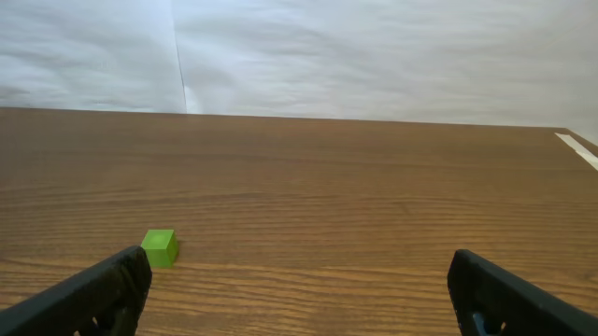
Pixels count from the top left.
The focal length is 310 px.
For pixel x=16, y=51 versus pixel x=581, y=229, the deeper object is pixel x=16, y=51.
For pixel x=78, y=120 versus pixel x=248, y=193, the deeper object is pixel x=78, y=120.
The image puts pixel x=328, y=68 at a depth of 578 mm.
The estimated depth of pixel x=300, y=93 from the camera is 608 mm.
